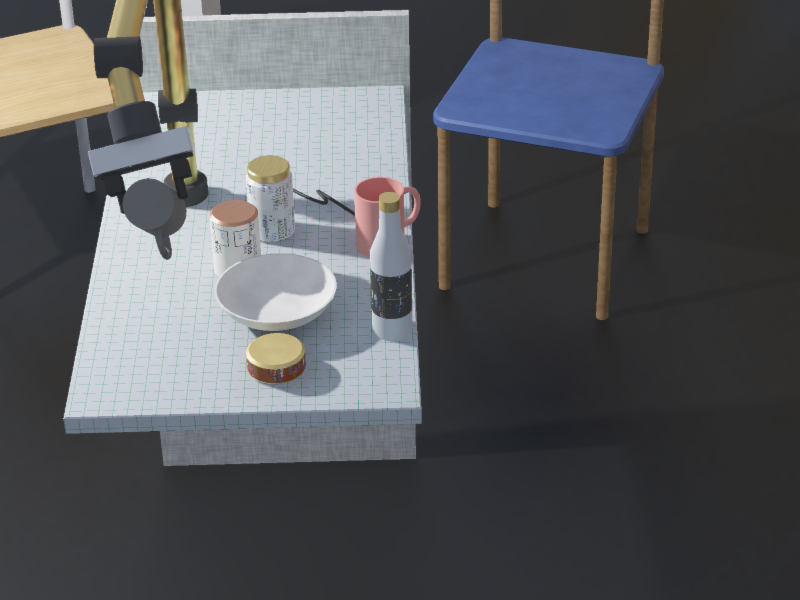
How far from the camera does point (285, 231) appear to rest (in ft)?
9.921

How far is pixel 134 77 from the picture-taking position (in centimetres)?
253.4

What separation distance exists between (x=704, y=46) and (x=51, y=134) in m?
1.852

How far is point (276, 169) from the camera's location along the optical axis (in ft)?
9.765

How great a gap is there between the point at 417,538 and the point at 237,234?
107.5 centimetres

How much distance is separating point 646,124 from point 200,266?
5.800 feet

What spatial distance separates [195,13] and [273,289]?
1701 millimetres

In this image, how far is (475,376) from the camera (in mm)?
4181

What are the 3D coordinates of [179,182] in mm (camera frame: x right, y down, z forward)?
(-292, -156, 2526)

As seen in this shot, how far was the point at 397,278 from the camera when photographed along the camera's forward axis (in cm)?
274.8

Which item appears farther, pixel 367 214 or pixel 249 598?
pixel 249 598

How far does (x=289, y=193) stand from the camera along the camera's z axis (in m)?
2.996

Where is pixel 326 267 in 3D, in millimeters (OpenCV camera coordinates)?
(-112, -49, 2891)

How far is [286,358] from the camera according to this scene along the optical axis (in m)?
2.722

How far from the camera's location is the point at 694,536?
3.745 metres

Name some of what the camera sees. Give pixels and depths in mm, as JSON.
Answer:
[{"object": "mug", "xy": [155, 211], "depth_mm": 2483}, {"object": "can", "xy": [276, 358], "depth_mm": 2722}]

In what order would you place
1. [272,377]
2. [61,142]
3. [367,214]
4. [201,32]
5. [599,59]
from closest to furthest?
1. [272,377]
2. [367,214]
3. [201,32]
4. [599,59]
5. [61,142]

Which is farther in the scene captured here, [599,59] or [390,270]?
[599,59]
